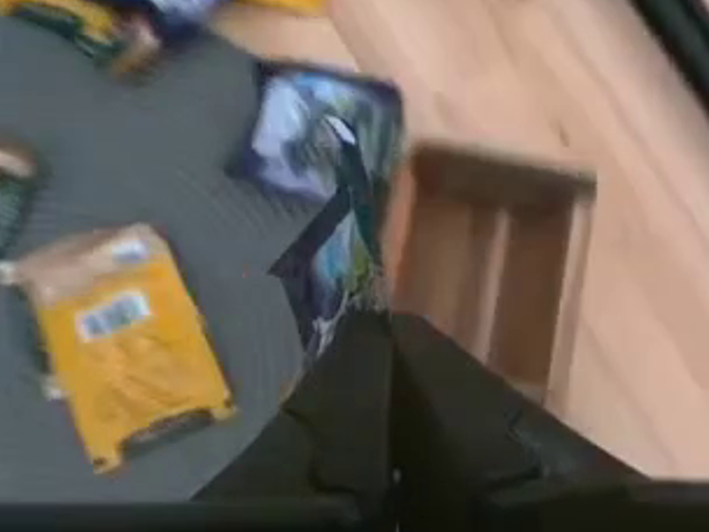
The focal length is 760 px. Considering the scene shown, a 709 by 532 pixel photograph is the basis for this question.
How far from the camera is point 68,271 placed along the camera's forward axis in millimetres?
323

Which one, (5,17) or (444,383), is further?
(5,17)

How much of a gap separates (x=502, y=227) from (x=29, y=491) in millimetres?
233

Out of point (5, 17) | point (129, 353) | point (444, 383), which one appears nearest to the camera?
point (444, 383)

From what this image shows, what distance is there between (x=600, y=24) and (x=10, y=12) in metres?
0.284

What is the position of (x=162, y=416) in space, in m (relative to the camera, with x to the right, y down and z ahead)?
(-0.082, 0.064, 0.322)

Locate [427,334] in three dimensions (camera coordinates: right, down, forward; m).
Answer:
(0.009, 0.009, 0.098)

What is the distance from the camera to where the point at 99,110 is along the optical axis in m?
0.345

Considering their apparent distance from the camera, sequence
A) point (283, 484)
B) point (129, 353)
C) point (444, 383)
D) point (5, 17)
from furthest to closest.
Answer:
point (5, 17) → point (129, 353) → point (444, 383) → point (283, 484)

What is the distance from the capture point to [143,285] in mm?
320

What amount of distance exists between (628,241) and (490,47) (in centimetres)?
11.0

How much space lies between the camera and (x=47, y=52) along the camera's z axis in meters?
0.348

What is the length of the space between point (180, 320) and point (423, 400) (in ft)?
0.834

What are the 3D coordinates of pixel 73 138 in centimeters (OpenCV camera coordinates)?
(-13.1, -5.9, 34.2)

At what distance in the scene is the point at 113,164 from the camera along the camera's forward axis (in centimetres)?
34.1

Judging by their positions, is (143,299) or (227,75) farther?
(227,75)

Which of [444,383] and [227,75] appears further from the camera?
[227,75]

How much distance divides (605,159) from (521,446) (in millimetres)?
307

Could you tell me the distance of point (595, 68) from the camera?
35.8cm

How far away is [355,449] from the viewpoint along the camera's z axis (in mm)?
67

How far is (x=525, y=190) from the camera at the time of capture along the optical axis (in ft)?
0.999

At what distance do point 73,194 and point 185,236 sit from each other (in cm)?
5.6

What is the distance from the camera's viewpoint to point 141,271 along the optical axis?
0.321 meters
